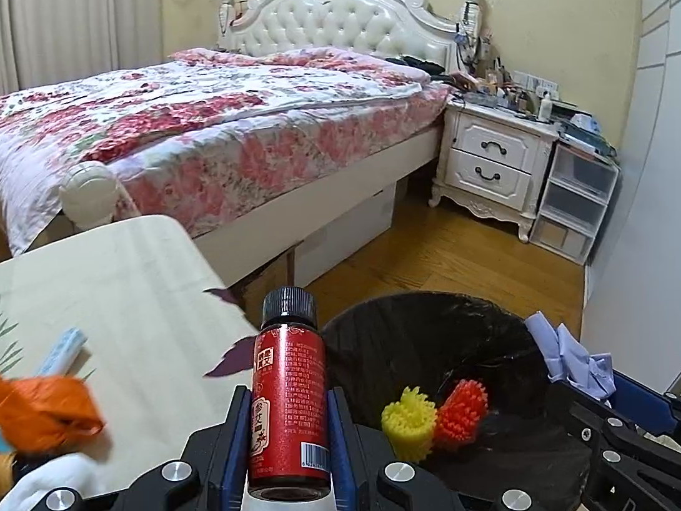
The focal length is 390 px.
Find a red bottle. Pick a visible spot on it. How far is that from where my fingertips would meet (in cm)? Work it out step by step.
Where the fingertips would meet: pixel (290, 405), depth ~ 13.1 cm
Red bottle: pixel (290, 458), depth ~ 9.3 cm
Forward = object depth - fingertip depth = 9.3 - 13.1 = -3.8 cm
Right of the fingertips ~ 0.0 cm
Down from the fingertips ~ 0.4 cm
Distance = sqrt(forward**2 + right**2 + down**2) = sqrt((-3.8)**2 + 0.0**2 + 0.4**2) = 3.8 cm
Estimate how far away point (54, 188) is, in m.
0.509
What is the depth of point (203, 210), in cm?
74.4
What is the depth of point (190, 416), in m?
0.193
